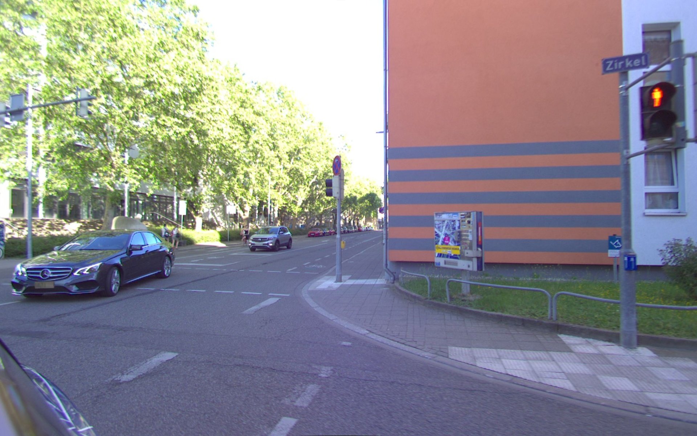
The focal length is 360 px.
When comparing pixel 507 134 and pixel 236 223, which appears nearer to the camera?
pixel 507 134

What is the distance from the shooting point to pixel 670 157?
861cm

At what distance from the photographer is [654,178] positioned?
8.47 meters

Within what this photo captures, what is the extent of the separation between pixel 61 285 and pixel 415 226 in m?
8.00

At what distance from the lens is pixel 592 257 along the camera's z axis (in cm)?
834

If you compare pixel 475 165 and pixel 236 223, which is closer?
pixel 475 165

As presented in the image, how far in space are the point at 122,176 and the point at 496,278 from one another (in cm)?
2306

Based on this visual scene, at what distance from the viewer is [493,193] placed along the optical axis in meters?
8.73

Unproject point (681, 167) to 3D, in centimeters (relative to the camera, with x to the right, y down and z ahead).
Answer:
(780, -110, 834)

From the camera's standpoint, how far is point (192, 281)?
1083 cm

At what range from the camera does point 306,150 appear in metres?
52.9

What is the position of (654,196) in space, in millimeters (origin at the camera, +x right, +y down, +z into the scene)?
(7231, -448, 8404)

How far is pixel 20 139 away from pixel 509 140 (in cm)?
2447

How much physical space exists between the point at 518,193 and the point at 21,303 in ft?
36.2

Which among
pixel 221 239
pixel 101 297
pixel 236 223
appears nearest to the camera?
pixel 101 297

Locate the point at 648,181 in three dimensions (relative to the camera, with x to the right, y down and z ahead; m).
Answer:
(6.92, -0.77, 8.19)

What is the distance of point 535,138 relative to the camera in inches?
339

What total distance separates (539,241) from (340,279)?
567 cm

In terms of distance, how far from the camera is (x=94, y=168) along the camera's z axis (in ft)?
82.0

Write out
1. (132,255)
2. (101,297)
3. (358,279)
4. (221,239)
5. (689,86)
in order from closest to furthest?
(689,86)
(101,297)
(132,255)
(358,279)
(221,239)

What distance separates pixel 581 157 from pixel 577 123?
0.77 meters

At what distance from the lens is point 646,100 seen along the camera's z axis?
365 centimetres

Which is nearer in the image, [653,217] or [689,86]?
[689,86]
